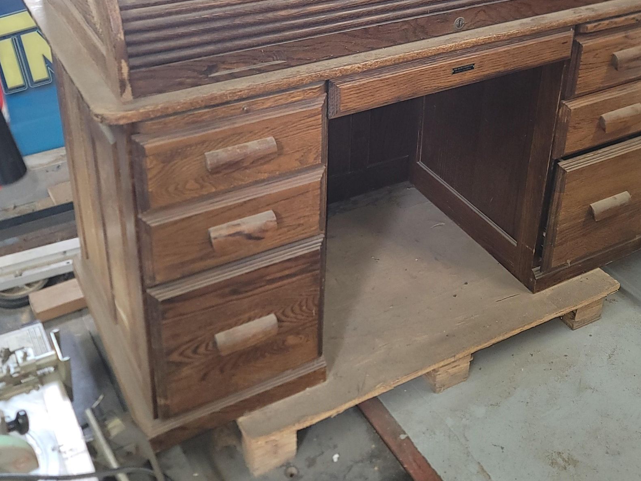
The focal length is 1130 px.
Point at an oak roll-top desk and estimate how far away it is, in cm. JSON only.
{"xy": [339, 35], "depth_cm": 231.3}
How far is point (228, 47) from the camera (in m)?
2.19
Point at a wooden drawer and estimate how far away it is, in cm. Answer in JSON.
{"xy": [442, 72], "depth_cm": 244.4}
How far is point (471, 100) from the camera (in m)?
3.04
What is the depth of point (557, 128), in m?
2.71
